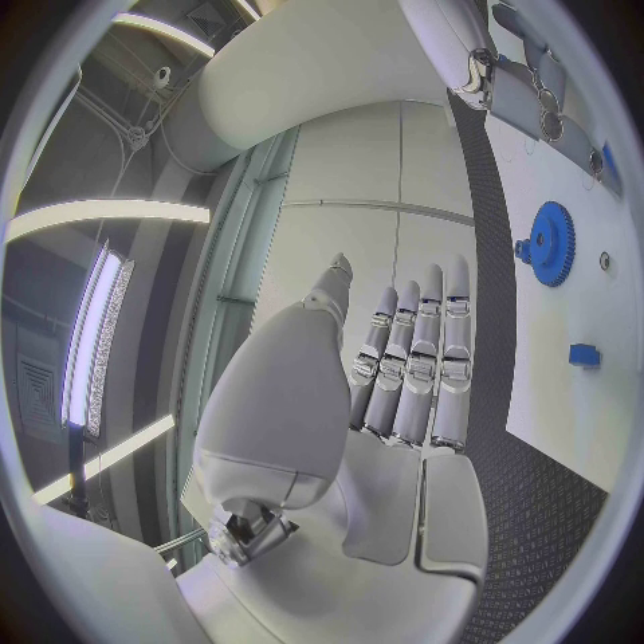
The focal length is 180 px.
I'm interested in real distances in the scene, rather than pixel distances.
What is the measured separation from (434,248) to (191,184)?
2327mm

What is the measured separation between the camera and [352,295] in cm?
90.6

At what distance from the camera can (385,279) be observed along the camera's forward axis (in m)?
0.851

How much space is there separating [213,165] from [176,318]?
1.325m

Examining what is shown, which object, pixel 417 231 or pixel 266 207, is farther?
pixel 266 207

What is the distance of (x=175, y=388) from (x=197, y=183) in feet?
5.759

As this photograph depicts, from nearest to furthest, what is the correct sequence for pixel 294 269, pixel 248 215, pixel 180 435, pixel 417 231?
pixel 417 231
pixel 294 269
pixel 180 435
pixel 248 215

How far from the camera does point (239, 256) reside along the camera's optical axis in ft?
5.865

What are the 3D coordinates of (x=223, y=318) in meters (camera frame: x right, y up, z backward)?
(-1.082, 0.061, -1.780)

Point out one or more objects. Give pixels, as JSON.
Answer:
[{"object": "small blue block", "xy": [582, 354]}, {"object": "blue gear", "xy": [548, 242]}]

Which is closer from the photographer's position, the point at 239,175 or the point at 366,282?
the point at 366,282

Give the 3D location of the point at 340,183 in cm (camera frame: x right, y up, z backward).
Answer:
(9.6, 69.7, -98.0)

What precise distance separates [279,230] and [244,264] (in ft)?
2.697

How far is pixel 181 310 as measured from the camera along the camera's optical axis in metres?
1.371

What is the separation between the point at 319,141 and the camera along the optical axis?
3.496ft

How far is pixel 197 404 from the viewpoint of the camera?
5.074 feet

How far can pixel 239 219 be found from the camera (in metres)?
1.741

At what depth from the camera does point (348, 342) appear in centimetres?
88.4
